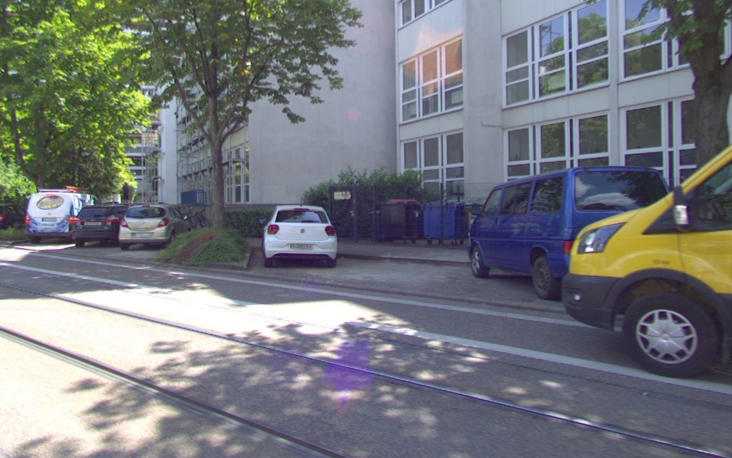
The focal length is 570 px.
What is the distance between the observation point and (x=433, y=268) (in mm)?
14541

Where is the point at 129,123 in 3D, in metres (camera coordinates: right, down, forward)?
(-12.45, -5.37, 28.73)

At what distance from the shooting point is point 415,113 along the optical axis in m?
29.7

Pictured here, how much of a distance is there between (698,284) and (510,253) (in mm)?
5143

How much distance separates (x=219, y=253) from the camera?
43.6ft

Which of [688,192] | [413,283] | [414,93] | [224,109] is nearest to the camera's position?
[688,192]

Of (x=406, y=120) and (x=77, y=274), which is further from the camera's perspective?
(x=406, y=120)

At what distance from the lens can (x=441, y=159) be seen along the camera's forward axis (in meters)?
24.5

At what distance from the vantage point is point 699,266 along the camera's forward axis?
4.78m

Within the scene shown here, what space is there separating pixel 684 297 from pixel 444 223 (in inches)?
492

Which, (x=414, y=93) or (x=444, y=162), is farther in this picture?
(x=414, y=93)

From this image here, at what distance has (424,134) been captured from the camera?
2540 centimetres

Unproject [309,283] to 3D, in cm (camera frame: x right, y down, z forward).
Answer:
(-110, 101, 1090)

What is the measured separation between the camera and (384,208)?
60.8 feet

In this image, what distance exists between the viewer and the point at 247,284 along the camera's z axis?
36.7ft

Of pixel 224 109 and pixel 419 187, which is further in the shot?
pixel 419 187

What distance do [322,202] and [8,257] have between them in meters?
10.7

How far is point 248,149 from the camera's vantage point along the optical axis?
25954mm

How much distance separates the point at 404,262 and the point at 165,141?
31.8 m

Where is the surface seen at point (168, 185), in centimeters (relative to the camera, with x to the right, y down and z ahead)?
(-1492, -314, 4175)

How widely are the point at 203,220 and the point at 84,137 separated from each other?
8.55 meters

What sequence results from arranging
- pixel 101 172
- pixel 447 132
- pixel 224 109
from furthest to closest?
1. pixel 101 172
2. pixel 447 132
3. pixel 224 109

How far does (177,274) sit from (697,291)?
10.4 m
